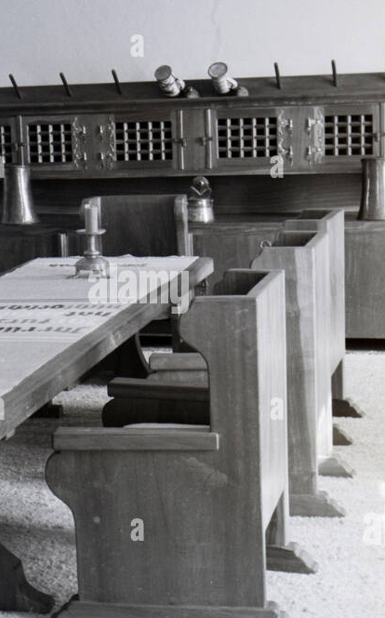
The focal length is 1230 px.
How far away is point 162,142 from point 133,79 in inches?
21.5

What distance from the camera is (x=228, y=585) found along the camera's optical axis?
309cm

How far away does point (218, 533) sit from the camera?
306 cm

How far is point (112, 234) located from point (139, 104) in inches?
51.9

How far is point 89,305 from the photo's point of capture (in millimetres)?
4045

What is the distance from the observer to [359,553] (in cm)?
361

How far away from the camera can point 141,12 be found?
6.96 m

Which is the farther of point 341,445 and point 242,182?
point 242,182

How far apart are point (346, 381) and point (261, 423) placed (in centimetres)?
270

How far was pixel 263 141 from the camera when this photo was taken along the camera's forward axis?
655 centimetres

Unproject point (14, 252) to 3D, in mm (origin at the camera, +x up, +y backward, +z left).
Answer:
(302, -6588, 956)

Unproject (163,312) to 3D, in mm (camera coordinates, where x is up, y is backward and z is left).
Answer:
(-11, -4262, 102)

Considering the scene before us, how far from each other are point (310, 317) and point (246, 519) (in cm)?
94

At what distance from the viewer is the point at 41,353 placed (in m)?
3.33

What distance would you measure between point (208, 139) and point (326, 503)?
3055 millimetres

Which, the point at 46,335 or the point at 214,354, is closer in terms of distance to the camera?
the point at 214,354

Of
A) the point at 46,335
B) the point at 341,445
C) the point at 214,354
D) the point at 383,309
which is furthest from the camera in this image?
the point at 383,309

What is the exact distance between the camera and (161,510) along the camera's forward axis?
3.07m

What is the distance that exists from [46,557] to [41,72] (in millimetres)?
4107

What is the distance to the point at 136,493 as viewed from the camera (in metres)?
3.08

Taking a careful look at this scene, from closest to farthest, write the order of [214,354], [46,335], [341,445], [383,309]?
[214,354], [46,335], [341,445], [383,309]

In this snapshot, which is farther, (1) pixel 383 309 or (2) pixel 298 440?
(1) pixel 383 309

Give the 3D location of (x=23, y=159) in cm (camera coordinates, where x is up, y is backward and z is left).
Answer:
(82, -674, 93)
